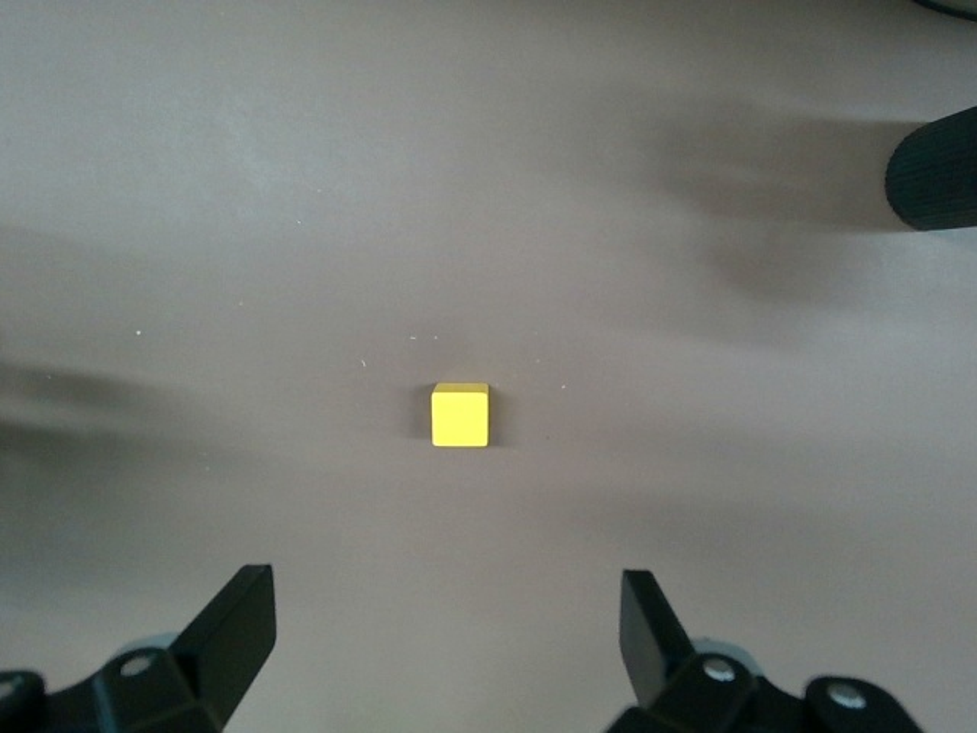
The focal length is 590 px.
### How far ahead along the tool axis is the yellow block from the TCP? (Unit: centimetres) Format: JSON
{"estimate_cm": 35.8}

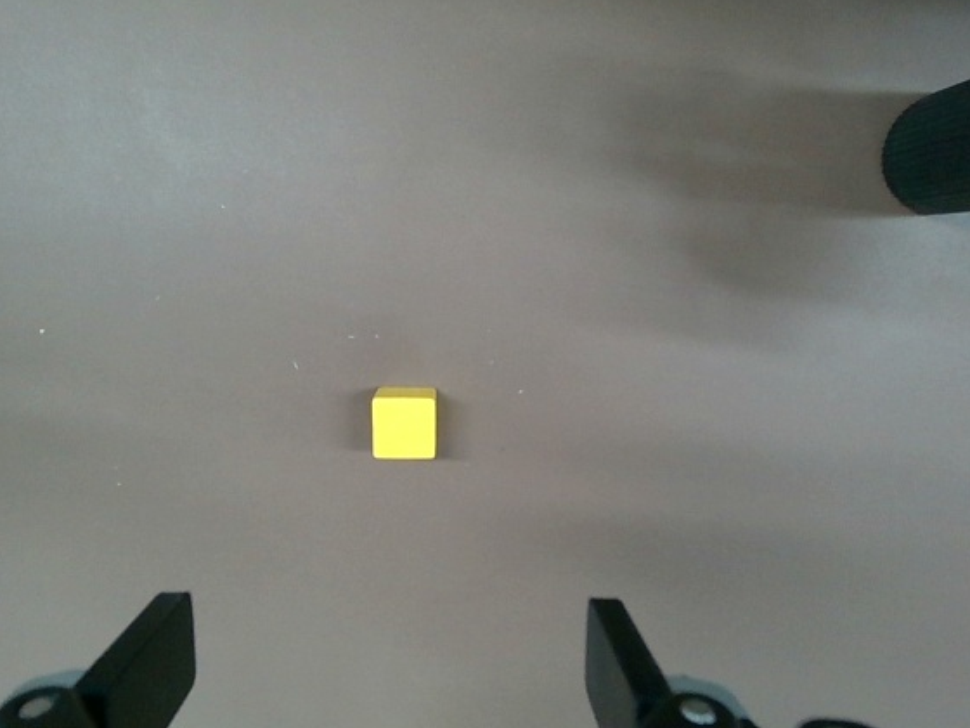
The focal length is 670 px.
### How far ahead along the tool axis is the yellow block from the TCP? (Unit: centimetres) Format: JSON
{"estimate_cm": 36.1}

